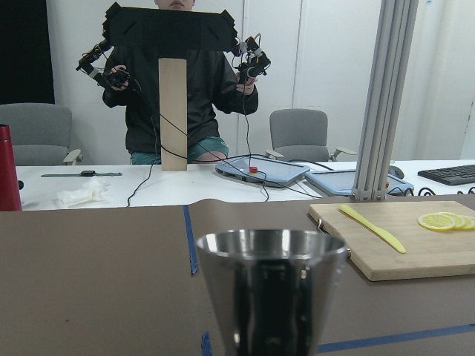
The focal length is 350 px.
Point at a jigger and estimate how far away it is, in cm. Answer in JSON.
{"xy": [271, 278], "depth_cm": 18.2}
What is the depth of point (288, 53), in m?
2.55
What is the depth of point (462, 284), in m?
0.47
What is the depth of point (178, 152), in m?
1.28
